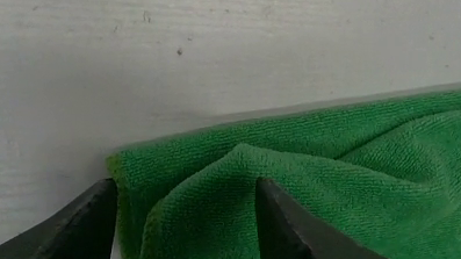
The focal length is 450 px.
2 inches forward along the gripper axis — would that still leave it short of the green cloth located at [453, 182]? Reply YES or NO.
NO
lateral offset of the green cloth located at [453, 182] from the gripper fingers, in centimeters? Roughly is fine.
About 11 centimeters right.
